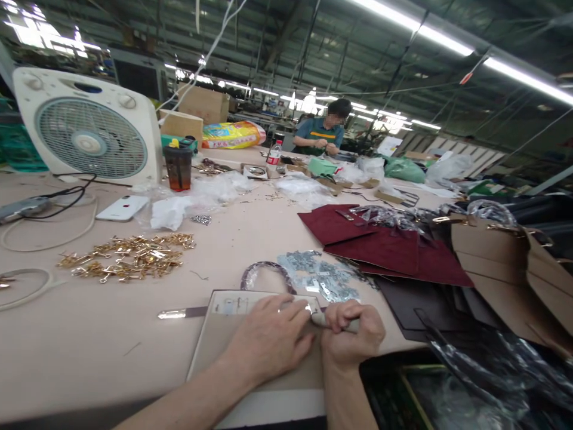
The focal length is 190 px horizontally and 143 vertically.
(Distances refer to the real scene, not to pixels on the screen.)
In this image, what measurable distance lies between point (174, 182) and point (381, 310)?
771 millimetres

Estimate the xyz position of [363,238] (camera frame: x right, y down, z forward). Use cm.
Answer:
(23.6, 9.6, 59.8)

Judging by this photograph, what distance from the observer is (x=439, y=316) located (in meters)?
0.445

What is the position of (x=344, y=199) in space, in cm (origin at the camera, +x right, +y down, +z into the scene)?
(30.1, -10.8, 99.2)

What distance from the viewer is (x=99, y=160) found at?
0.524 metres

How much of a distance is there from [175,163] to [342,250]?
2.142 feet

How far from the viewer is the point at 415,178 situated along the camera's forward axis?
184.7 cm

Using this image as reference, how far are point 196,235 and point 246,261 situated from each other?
0.166 m

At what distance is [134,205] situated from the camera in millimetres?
500

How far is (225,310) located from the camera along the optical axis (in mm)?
314

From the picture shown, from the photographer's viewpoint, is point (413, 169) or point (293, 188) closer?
point (293, 188)

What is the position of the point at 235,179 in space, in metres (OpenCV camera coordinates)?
(-0.233, -0.217, 0.827)

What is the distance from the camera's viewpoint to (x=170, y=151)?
1.736 ft

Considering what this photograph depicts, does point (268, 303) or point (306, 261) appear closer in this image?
point (268, 303)

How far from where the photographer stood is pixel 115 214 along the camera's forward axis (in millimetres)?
469

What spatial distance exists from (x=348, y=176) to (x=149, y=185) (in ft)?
3.611

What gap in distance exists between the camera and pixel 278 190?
87.3cm

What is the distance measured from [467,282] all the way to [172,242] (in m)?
0.709

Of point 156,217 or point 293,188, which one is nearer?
point 156,217

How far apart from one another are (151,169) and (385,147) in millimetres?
2466

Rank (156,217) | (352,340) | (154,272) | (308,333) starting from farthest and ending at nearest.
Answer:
(156,217)
(154,272)
(308,333)
(352,340)

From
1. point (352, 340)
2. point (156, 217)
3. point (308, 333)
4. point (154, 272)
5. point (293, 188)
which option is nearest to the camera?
point (352, 340)

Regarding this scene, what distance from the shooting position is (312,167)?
1116 millimetres
